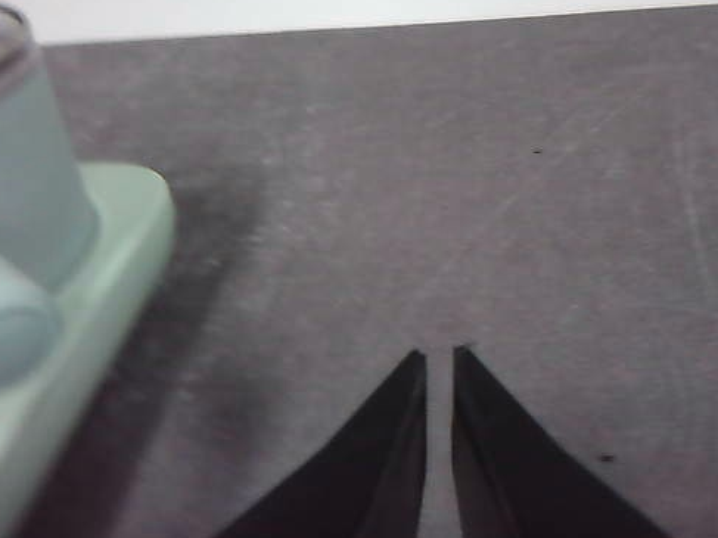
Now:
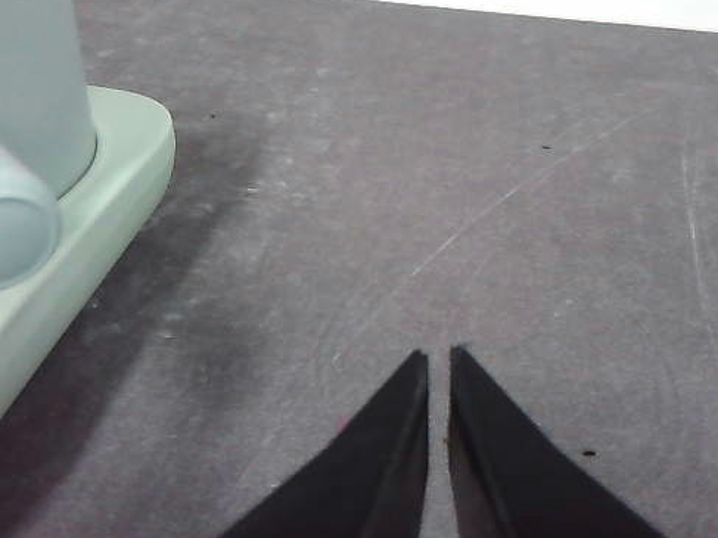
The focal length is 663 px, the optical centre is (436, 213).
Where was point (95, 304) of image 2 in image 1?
[115, 375]
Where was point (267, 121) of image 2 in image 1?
[263, 167]
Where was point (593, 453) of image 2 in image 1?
[610, 457]
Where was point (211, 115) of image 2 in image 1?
[208, 169]
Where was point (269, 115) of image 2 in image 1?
[264, 161]
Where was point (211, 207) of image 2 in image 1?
[217, 261]
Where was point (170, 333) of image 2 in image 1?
[188, 394]
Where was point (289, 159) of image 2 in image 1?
[288, 202]
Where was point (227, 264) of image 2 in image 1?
[238, 317]
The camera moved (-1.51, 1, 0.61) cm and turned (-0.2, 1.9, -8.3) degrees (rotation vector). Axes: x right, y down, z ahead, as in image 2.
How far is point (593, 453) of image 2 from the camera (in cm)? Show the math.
Same point in image 1: (610, 457)
Lens distortion: small
Without the rotation = (610, 457) rotated by (0.2, -1.9, 8.3) degrees = (550, 473)
Disparity in x = 550 - 593 = -43 px
Pixels from centre = 550 - 436 = 114 px
Depth = (focal length * move right - pixels from centre * move ahead) / disparity = (663 * (-1.51) - 114 * 0.61) / (-43) = (-1001.13 - 69.54) / (-43) = -1070.67 / (-43) = 24.9 cm
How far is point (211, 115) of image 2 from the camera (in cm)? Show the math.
Same point in image 1: (208, 169)
Lens distortion: small
Without the rotation = (208, 169) rotated by (0.2, -1.9, 8.3) degrees = (192, 132)
Disparity in x = 192 - 211 = -19 px
Pixels from centre = 192 - 436 = -244 px
Depth = (focal length * move right - pixels from centre * move ahead) / disparity = (663 * (-1.51) - (-244) * 0.61) / (-19) = (-1001.13 - (-148.84)) / (-19) = -852.29 / (-19) = 44.9 cm
